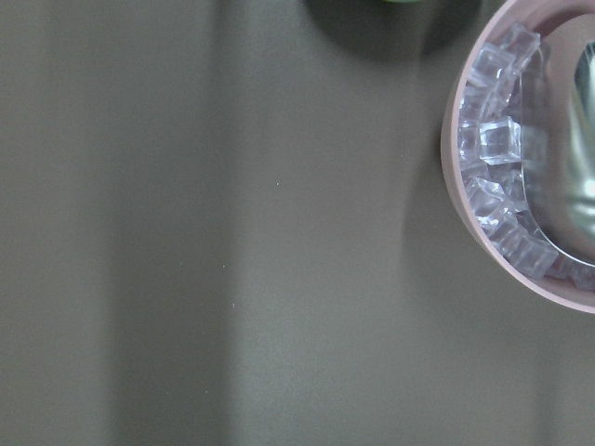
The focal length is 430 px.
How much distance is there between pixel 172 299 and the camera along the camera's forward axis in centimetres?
32.9

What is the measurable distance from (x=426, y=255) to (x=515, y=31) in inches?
6.35

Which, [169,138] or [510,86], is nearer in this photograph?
[510,86]

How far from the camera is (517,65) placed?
27.0 cm

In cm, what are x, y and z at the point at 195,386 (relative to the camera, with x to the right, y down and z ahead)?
(-8.0, 12.8, 33.3)

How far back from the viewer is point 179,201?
324 mm

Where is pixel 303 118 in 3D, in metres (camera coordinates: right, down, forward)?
(0.004, -0.077, 0.322)

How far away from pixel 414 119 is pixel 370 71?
0.160ft

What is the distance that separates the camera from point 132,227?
0.33 meters

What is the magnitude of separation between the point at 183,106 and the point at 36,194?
0.13 metres

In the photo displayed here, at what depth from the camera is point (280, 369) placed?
33.3 centimetres

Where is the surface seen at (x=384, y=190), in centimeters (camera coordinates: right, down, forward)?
(6.5, -2.3, 32.7)

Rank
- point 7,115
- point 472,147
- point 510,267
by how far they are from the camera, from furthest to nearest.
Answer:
point 7,115, point 472,147, point 510,267

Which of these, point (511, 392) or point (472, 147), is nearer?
point (472, 147)

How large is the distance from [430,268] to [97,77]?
0.948 feet

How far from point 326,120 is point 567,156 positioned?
158mm

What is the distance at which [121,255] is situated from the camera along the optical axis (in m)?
0.33

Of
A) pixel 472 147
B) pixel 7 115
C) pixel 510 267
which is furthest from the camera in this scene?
pixel 7 115

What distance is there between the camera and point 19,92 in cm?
31.7

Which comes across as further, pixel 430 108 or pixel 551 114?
pixel 430 108

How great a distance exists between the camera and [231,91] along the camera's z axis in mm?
320

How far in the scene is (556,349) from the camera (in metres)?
0.34

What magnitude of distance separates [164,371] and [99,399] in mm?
55
